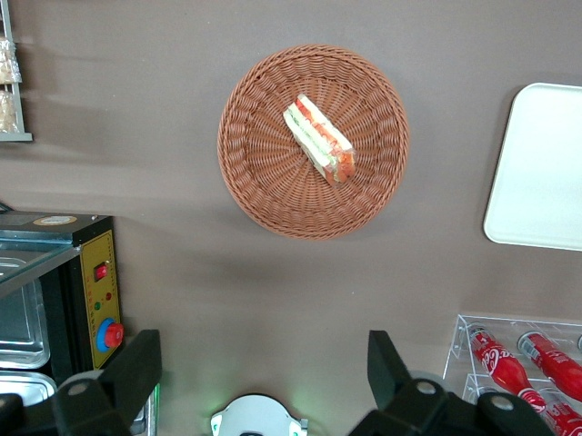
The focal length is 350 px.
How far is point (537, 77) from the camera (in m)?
0.556
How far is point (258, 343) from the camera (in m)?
0.695
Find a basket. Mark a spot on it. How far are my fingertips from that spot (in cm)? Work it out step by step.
Where the fingertips would meet: pixel (267, 335), depth: about 16.3 cm
Basket: pixel (274, 182), depth: about 59.9 cm
Ahead = object depth - fingertip depth = 59.9 - 16.3 = 43.6 cm
Right of the fingertips: about -2.1 cm
Down from the fingertips: about -12.1 cm
Total distance = sqrt(ahead^2 + right^2 + down^2) = sqrt(43.6^2 + (-2.1)^2 + (-12.1)^2) = 45.3 cm
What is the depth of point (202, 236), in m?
0.642
